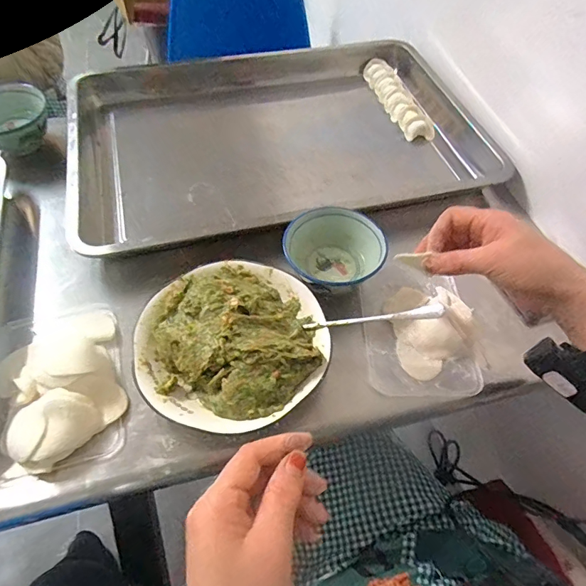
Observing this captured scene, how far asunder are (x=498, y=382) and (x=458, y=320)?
0.078 meters

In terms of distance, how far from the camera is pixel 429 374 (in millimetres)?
450

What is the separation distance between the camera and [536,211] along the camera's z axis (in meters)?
0.598

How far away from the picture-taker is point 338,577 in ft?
1.480

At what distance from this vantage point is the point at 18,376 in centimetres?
42.7

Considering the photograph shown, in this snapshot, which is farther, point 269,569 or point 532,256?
point 532,256

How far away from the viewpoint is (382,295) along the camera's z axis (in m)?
0.519

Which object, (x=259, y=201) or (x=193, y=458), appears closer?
(x=193, y=458)

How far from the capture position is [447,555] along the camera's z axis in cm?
46.0

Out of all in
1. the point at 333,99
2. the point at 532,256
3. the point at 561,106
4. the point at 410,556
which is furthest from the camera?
the point at 333,99

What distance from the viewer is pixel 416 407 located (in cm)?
43.8

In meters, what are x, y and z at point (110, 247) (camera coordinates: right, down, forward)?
(-0.212, -0.052, 0.492)

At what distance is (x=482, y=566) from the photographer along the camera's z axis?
1.430 ft

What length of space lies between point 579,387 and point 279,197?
0.432 meters

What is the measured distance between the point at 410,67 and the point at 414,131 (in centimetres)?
18.0

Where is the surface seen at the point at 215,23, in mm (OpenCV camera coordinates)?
(-205, -716, 1125)

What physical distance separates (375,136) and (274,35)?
2.182 feet

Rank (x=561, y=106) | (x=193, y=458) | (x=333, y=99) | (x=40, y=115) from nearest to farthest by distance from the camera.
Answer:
(x=193, y=458) → (x=561, y=106) → (x=40, y=115) → (x=333, y=99)

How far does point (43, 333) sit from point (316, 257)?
0.320 m

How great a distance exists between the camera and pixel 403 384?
0.446m

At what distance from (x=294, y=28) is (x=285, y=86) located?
0.438 metres

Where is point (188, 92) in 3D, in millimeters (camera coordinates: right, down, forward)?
(-208, -402, 849)

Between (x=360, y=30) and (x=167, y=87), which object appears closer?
(x=167, y=87)
